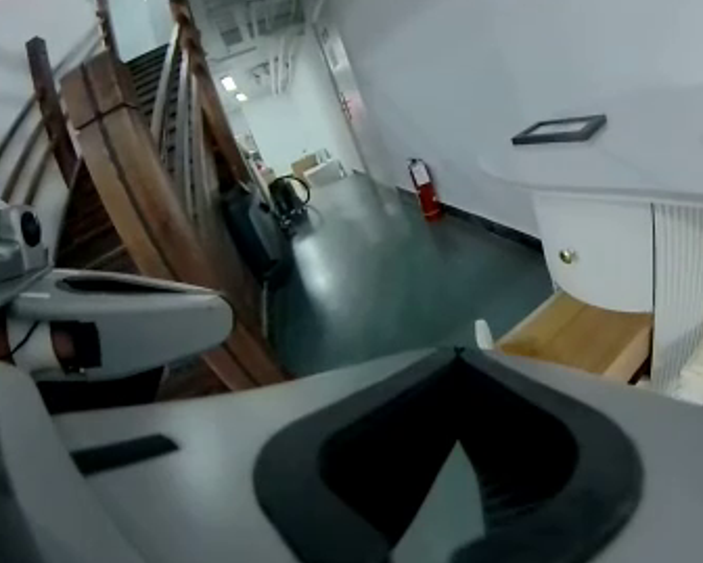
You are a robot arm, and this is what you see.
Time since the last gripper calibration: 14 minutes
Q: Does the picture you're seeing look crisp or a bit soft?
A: It looks a bit soft, without much fine detail.
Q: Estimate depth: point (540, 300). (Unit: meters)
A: 1.14
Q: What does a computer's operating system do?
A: It manages the computer's hardware and lets other programs run on it.
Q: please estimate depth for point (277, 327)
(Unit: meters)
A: 1.97
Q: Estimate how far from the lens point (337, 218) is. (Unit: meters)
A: 3.15
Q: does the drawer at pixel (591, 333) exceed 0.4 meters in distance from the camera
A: yes
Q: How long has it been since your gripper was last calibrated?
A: It has been 14 minutes since the last gripper calibration.
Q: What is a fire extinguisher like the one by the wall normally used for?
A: It is used for putting out small fires.
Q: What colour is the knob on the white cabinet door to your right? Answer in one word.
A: Gold
